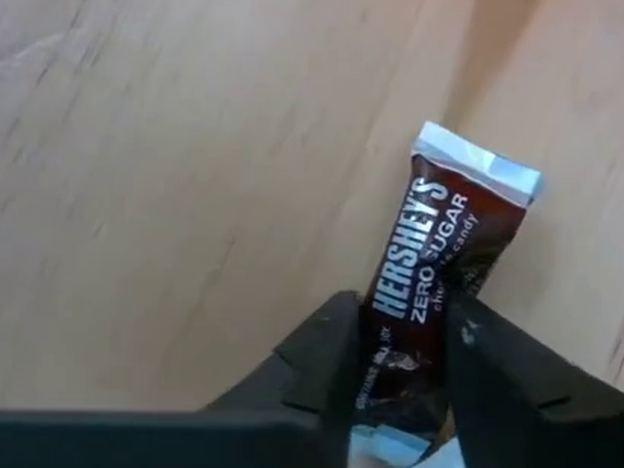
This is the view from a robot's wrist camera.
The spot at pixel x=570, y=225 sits 10.0 centimetres from the camera.
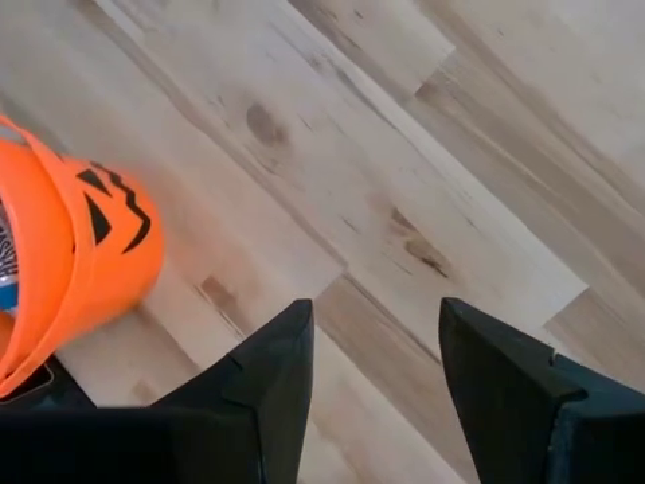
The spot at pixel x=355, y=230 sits 26.8 centimetres from the camera.
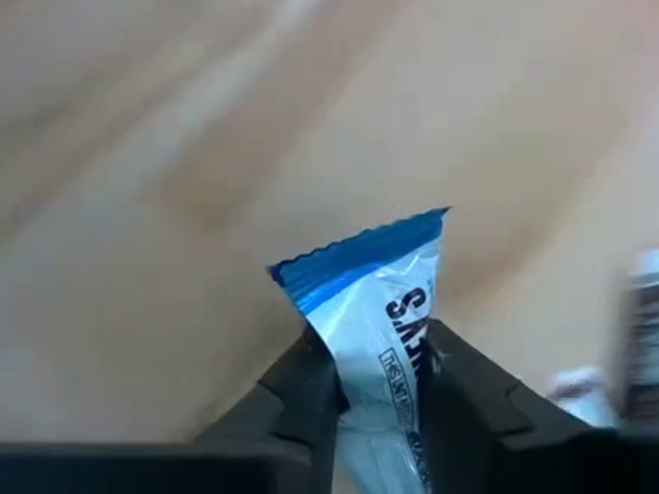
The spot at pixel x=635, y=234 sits 15.8 centimetres from the camera.
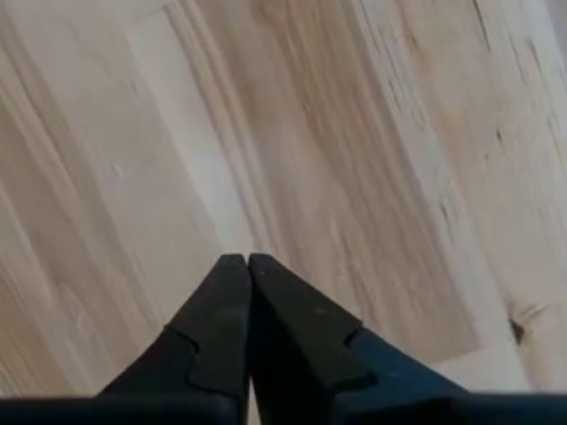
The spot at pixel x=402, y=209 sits 22.2 centimetres from the camera.
